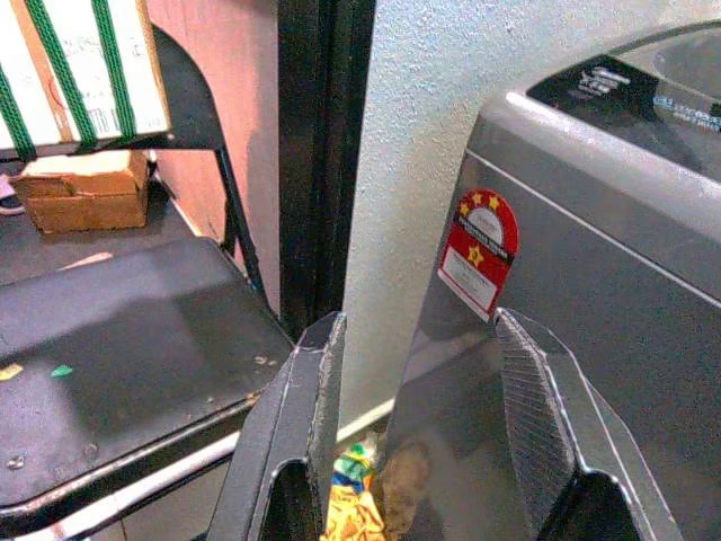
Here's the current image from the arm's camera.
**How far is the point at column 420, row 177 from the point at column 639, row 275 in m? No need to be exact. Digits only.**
0.34

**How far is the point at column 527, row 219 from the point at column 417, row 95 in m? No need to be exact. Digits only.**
0.24

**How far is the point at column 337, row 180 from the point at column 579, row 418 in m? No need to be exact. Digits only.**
0.47

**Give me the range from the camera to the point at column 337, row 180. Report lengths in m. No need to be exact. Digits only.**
0.53

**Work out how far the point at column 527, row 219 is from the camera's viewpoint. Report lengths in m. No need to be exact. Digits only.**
0.35

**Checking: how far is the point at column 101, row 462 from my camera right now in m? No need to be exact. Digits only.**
0.47

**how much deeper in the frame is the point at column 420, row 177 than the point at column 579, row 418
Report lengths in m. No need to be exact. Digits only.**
0.53

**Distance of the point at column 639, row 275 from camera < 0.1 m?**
Nope.

